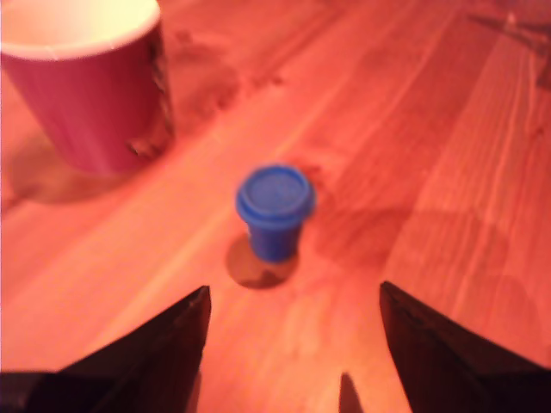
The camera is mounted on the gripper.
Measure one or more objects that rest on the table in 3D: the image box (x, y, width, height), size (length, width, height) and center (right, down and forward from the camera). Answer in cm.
1. small blue cup: [237, 164, 78, 99], [3.2, 3.1, 4.1], [-0.1, 0.7, 18.3] cm

